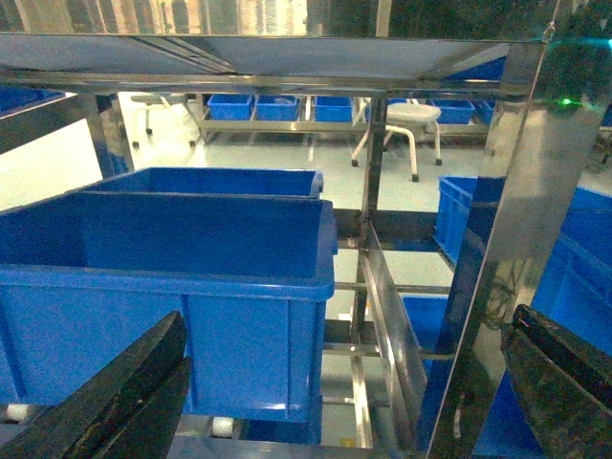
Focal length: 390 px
camera range to the point at 136,173 - 94 cm.
distance between the point at 391,240 and the point at 325,247 - 66 cm.
the point at 285,392/the point at 524,54 closer to camera - The point at 524,54.
camera range to the point at 325,247 - 43 cm.
